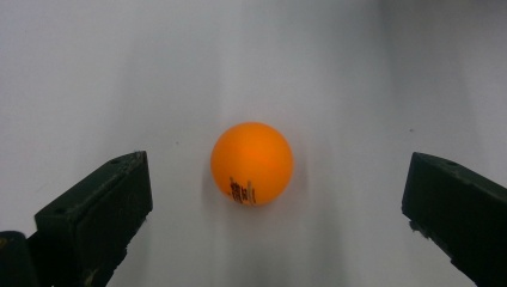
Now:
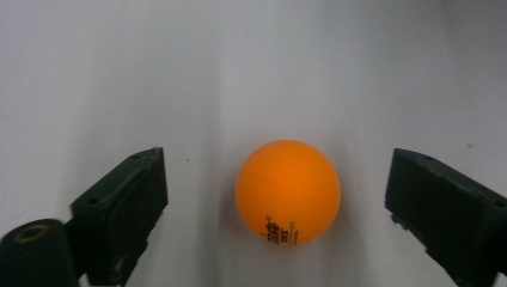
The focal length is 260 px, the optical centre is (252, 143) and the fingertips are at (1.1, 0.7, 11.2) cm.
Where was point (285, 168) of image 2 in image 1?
[245, 140]
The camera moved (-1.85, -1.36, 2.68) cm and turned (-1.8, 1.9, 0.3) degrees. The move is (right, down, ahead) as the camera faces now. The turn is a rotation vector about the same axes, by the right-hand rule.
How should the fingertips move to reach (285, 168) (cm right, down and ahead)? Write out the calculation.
Same point in image 1: (245, 140)
Lens distortion: small
With the camera's turn undone = (245, 140) rotated by (1.8, -1.9, -0.3) degrees = (236, 132)
Disparity in x = 236 − 285 = -49 px
Pixels from centre = 236 − 252 = -16 px
Depth = (focal length × move right − pixels from centre × move ahead) ÷ disparity = (260 × (-1.85) − (-16) × 2.68) ÷ (-49) = (-481 − (-42.88)) ÷ (-49) = -438.12 ÷ (-49) = 8.9 cm
Right of the camera = (x − centre x) × depth ÷ focal length = (285 − 252) × 8.9 ÷ 260 = 1.1 cm
Down from the camera = (y − centre y) × depth ÷ focal length = (168 − 143) × 8.9 ÷ 260 = 0.9 cm
Offset = (right, down, depth) − fingertips = (1.1, 0.9, 8.9) − (1.1, 0.7, 11.2) = (0.0, 0.2, -2.3) cm
Would closing now pinch that exact spot? yes
